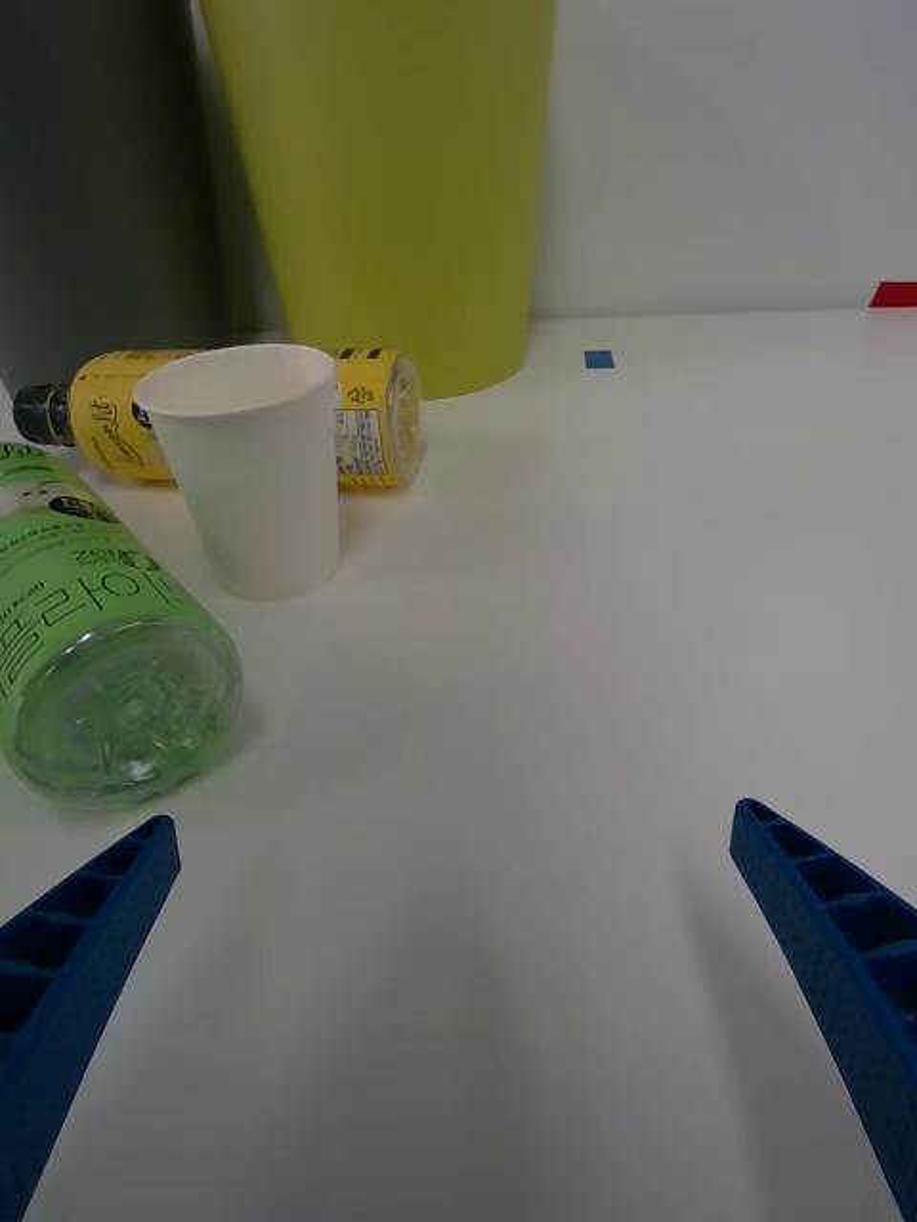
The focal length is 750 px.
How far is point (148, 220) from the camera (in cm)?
43.4
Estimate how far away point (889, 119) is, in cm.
50.9
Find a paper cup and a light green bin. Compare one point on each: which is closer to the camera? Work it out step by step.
Paper cup: at (249, 466), depth ~ 25.4 cm
Light green bin: at (384, 172), depth ~ 38.5 cm
Compare the depths: 25.4 < 38.5
Closer to the camera: paper cup
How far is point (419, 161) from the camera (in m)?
0.383
